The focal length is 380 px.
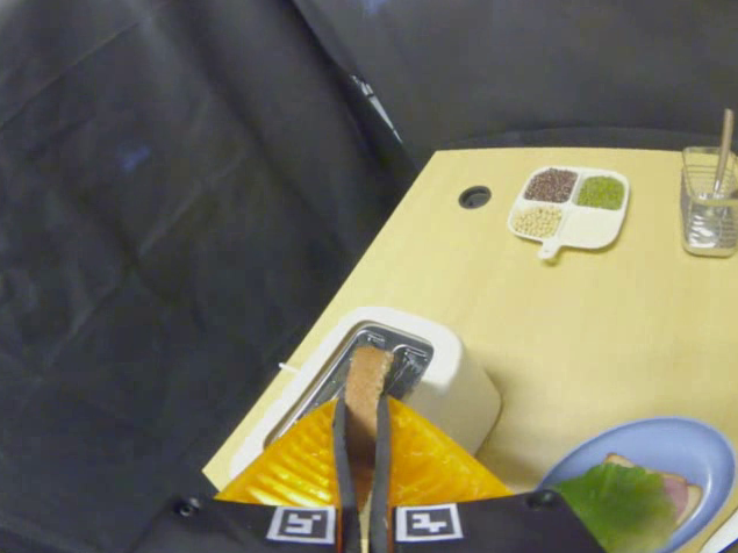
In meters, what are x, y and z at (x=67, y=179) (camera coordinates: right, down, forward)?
(-0.459, -0.161, 0.427)

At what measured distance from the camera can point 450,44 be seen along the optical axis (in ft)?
1.711

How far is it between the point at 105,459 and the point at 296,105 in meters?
0.890

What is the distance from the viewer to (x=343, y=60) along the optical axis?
0.643 metres

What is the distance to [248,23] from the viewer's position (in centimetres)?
53.0

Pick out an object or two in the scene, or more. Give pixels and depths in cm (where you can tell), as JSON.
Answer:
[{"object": "leafy greens", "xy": [618, 509]}, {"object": "yellow table", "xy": [636, 334], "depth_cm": 31.1}, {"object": "white toaster", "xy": [456, 387], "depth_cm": 22.1}, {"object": "blue plate", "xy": [688, 451]}]

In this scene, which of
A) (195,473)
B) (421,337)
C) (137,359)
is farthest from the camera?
(195,473)

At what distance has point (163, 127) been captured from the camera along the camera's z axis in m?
0.510

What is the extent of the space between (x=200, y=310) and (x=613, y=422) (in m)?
0.633

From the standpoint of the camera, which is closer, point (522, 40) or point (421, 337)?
point (421, 337)

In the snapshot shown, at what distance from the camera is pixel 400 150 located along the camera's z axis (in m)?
0.785

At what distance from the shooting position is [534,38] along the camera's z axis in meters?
0.439

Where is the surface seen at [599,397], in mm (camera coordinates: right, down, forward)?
(214, 134, 293)

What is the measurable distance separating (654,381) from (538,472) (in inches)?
5.69

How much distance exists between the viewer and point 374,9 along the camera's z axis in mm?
512

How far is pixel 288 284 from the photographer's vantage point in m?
0.729

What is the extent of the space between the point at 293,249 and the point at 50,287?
1.499 feet

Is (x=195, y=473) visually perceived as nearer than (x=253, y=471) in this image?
No
